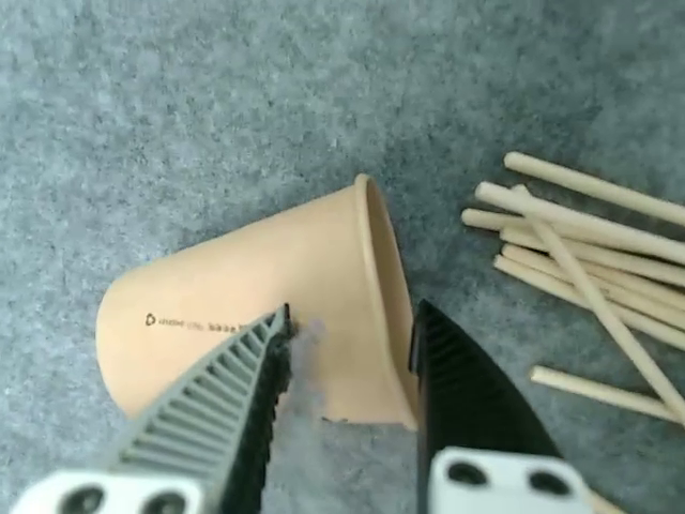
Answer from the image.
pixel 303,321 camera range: 13.6 centimetres.
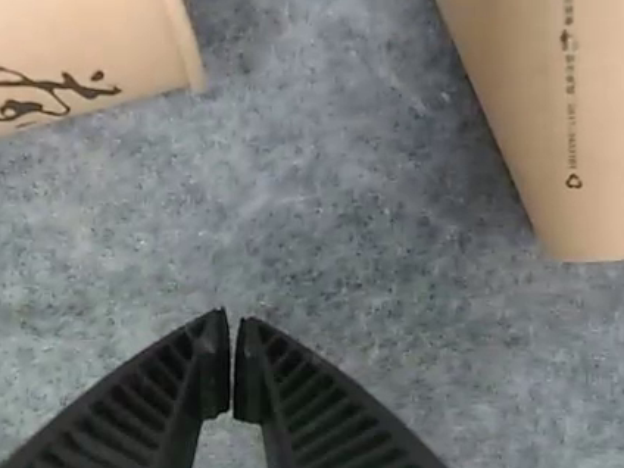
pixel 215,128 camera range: 17.3 centimetres.
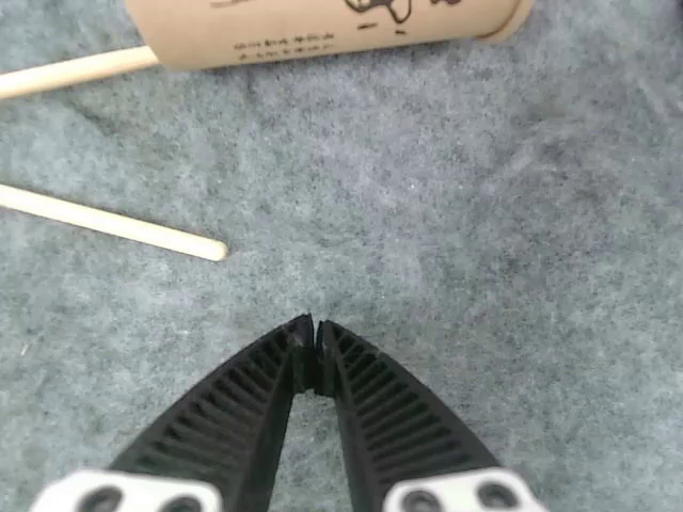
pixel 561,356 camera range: 14.5 centimetres.
